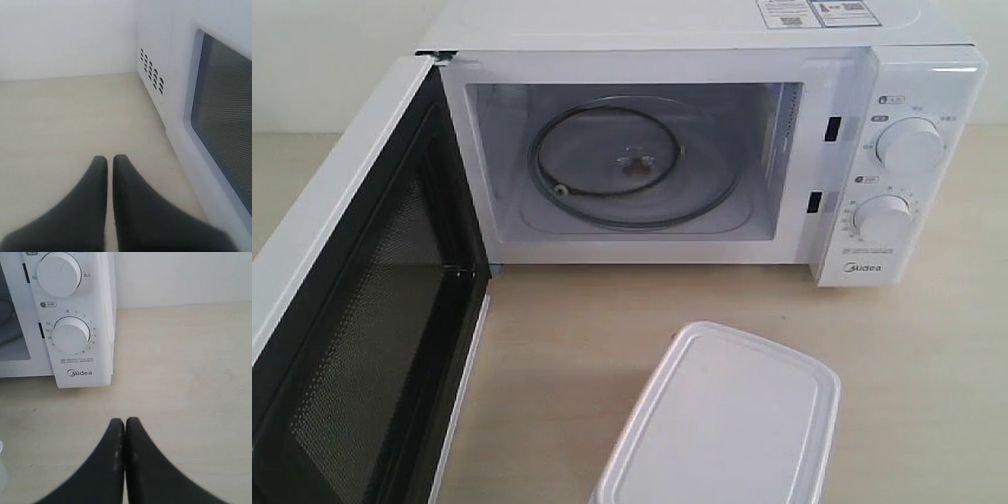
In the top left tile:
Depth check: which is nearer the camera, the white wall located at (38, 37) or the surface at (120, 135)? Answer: The surface at (120, 135).
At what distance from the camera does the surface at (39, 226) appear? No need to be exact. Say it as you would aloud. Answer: Six centimetres.
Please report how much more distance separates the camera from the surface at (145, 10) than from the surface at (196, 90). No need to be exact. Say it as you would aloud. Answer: Twenty centimetres.
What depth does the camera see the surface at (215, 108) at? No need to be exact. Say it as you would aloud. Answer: Twenty-eight centimetres.
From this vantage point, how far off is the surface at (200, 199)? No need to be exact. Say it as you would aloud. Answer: Thirty-two centimetres.
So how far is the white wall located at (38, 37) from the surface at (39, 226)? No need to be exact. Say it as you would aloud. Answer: Fifty-nine centimetres.
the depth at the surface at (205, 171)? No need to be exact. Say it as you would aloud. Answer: Thirty centimetres.
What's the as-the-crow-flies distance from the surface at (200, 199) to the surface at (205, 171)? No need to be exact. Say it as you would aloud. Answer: Four centimetres.
